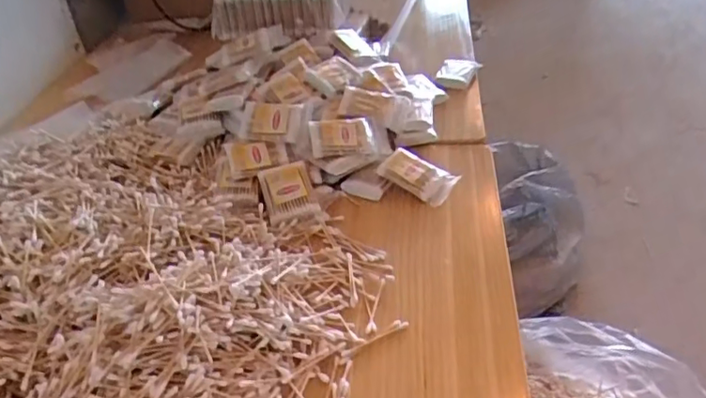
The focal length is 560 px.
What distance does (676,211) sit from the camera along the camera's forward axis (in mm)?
1371

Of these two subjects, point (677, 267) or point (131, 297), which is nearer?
point (131, 297)

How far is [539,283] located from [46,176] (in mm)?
901

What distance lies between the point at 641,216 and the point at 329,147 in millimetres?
984

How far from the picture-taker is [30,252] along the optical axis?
0.548m

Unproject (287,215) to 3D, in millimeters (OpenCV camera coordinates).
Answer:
(-78, 20, 674)

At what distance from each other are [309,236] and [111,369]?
0.868 ft

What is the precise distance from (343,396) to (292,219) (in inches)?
9.50

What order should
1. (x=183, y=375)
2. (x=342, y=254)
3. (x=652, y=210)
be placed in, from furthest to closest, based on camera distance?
(x=652, y=210), (x=342, y=254), (x=183, y=375)

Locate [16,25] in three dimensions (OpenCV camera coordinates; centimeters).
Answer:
(-69.5, -35.8, 116.4)

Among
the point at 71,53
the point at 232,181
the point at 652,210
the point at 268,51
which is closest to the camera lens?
the point at 232,181

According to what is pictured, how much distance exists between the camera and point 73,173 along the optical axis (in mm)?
694

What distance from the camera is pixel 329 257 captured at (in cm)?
62.9

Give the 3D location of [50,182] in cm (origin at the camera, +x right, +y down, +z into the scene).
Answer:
(-34.7, -1.9, 64.7)

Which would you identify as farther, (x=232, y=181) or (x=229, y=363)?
(x=232, y=181)

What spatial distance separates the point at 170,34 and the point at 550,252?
0.875 m

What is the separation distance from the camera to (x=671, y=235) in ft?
4.383

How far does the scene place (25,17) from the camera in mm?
1144

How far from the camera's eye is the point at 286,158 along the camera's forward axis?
725mm

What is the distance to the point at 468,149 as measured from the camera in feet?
2.628

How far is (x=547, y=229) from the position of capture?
46.26 inches

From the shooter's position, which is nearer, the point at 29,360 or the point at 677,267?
the point at 29,360

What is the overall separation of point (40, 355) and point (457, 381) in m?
0.381
